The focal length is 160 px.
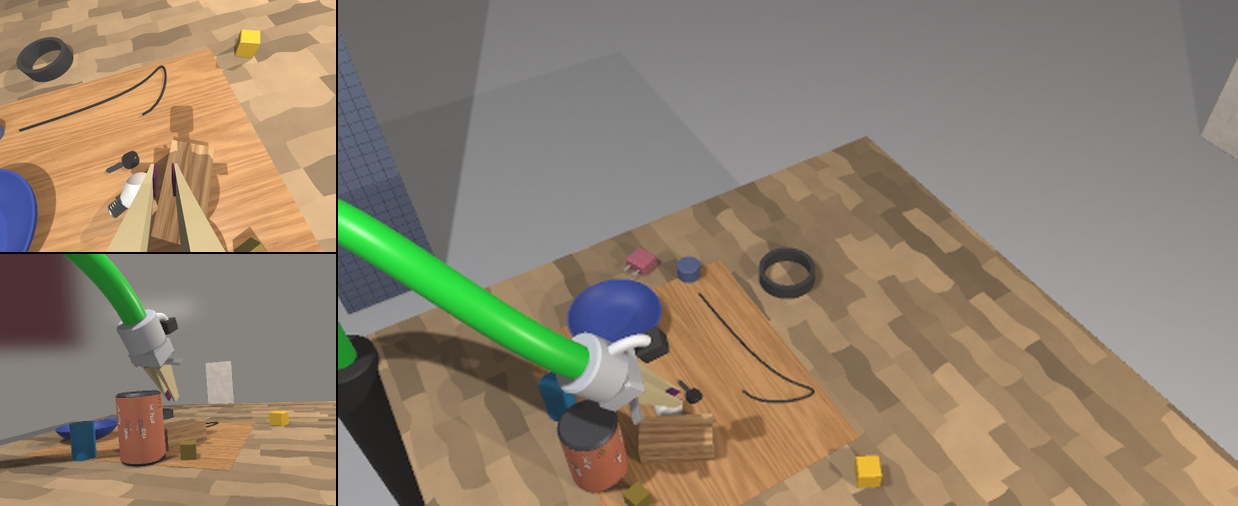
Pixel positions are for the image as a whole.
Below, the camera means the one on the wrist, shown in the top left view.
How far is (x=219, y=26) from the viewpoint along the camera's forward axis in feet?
1.029

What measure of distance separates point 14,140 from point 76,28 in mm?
267

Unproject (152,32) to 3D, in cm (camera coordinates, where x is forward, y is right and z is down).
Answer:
(32.4, -3.2, -19.4)

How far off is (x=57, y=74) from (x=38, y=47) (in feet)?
0.277

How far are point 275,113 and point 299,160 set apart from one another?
6.8 cm

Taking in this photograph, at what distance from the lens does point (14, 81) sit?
302mm

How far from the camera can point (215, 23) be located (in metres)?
0.319

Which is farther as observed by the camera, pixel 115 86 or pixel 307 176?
pixel 115 86

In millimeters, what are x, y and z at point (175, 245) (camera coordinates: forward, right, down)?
(173, 8, 133)

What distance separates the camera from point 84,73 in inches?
11.56

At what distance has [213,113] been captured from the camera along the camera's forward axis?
236 millimetres

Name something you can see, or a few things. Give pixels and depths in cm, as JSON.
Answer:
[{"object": "key", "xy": [126, 162], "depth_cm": 21.4}, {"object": "bulb", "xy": [126, 195], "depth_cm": 16.9}, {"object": "block", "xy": [196, 179], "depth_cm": 16.2}]

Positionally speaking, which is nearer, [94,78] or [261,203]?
[261,203]

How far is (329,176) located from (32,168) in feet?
1.288

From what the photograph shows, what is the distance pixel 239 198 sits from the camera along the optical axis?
0.614 feet

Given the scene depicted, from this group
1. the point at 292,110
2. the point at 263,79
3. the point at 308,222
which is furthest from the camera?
the point at 263,79

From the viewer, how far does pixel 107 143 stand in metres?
0.231

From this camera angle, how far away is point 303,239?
16.6cm
